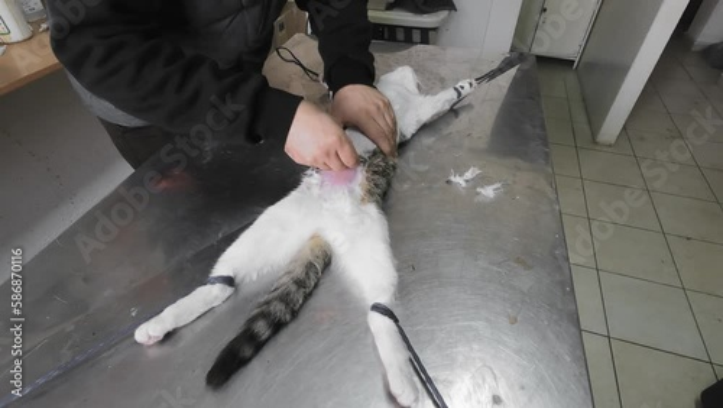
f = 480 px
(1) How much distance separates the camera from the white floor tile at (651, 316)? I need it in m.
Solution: 1.49
